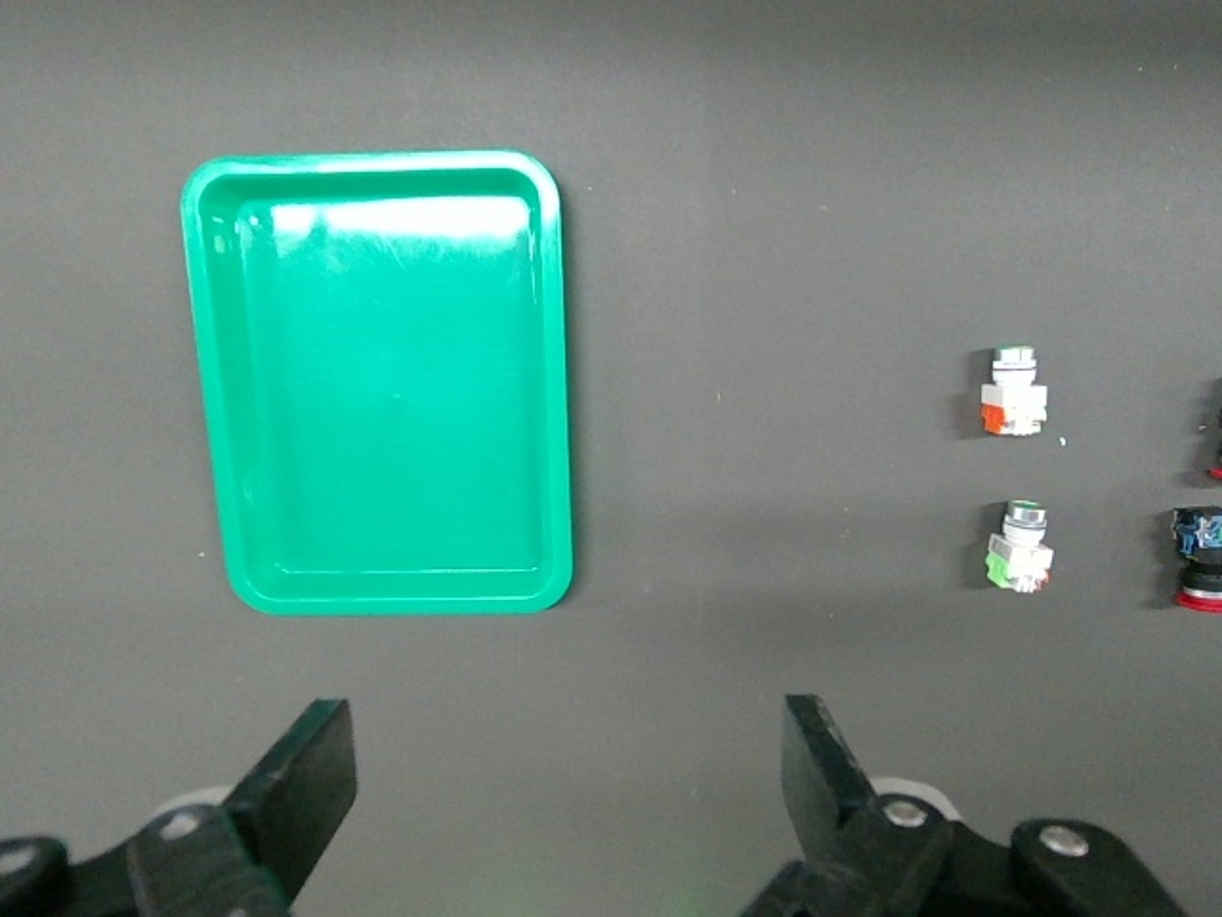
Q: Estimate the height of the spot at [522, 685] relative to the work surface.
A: It's 0.0 inches up.
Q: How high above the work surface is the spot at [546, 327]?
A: It's 1.1 inches up.
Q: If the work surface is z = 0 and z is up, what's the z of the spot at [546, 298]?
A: Its height is 1.1 inches.
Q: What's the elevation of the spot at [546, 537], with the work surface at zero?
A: It's 0.6 inches up.
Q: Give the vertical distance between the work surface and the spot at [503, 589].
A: It's 0.8 inches up.
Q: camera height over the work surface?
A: The camera is at 21.8 inches.
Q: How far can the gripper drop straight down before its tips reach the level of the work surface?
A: The tips are 16.0 inches up.
